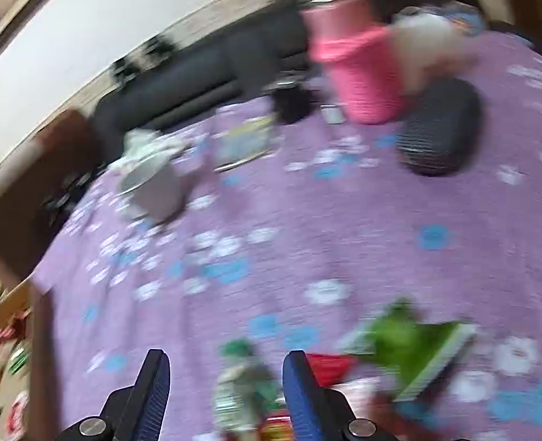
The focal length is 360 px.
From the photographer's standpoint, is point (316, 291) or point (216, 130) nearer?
point (316, 291)

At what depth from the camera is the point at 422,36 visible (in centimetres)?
36.6

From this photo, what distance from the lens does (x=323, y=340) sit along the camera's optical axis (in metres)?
0.219

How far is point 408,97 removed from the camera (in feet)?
1.262

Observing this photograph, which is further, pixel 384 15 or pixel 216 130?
pixel 384 15

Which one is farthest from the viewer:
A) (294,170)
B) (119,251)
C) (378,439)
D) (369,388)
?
(119,251)

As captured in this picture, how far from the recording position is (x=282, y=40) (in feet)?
4.266

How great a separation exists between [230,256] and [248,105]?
373 millimetres

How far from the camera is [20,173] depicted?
129.6 cm

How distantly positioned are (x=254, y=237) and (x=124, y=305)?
15.4 cm

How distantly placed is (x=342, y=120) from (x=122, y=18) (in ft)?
5.252

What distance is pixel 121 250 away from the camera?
0.434m

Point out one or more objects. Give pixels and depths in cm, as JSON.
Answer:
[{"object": "large green packet", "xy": [411, 344], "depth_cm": 16.0}, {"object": "purple flowered cloth", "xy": [344, 226], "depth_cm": 28.9}, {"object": "blurred green-and-white packet", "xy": [243, 388], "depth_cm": 19.4}]

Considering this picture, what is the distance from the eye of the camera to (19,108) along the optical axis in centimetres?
179.2

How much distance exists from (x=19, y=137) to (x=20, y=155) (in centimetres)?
81.9

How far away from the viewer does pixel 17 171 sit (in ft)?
4.225

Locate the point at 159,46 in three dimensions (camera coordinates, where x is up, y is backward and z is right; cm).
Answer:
(84.1, -148.0, -49.3)

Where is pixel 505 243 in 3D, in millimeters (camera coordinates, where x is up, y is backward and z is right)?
(-9, -206, 164)
